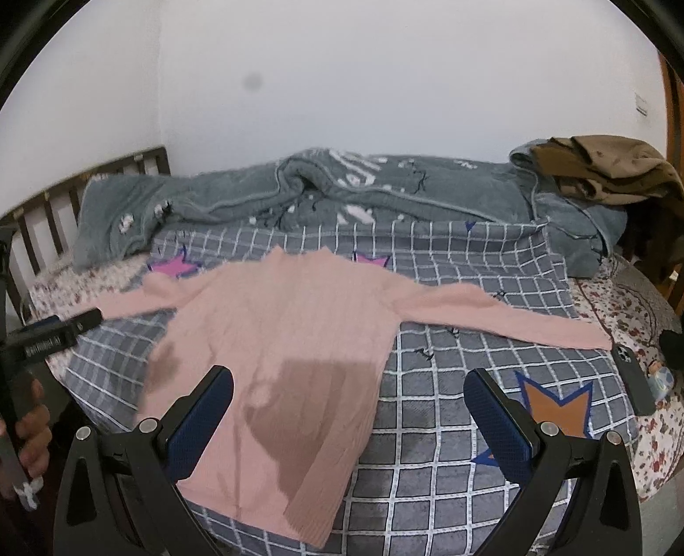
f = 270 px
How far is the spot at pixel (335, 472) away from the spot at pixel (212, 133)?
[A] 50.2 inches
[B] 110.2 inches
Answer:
A
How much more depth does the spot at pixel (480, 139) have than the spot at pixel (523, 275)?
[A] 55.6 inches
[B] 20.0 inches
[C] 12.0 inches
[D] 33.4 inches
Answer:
C
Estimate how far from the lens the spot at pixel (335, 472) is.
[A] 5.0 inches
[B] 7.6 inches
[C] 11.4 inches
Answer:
B
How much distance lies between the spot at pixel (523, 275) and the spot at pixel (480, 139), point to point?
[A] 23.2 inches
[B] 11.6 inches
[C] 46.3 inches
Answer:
A
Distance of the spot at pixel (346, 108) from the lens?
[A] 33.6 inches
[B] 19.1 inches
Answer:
A
